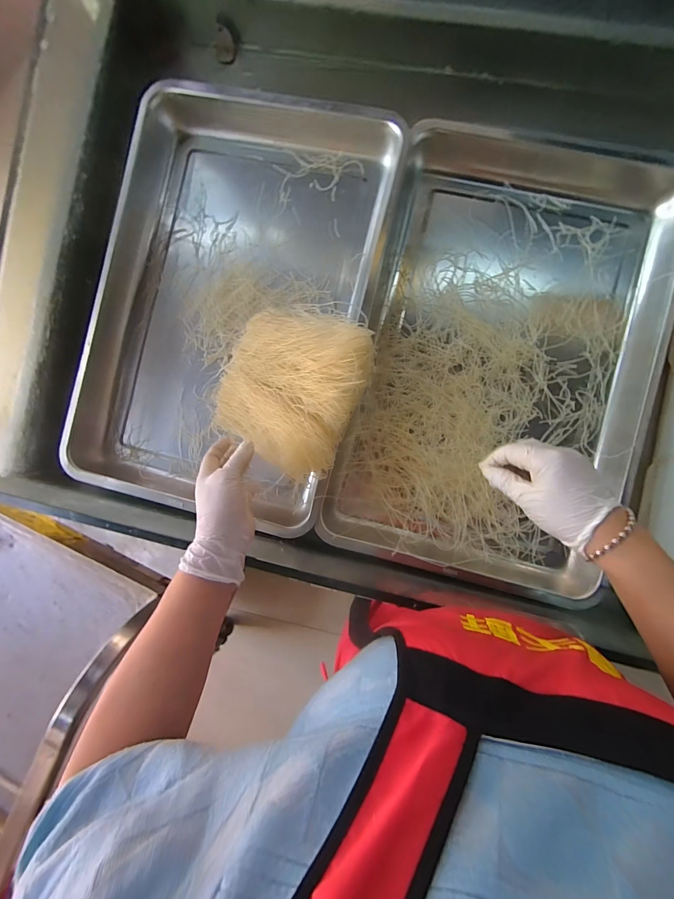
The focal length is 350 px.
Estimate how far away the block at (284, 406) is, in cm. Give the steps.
Edge pixels: (346, 319), (281, 472)
True size ≈ 21.8 cm
Size in the image = √((346 - 281)² + (472 - 319)²) = 166 px
Distance from the camera = focal length × true size / size in the image = 350 × 21.8 / 166 = 46.0 cm
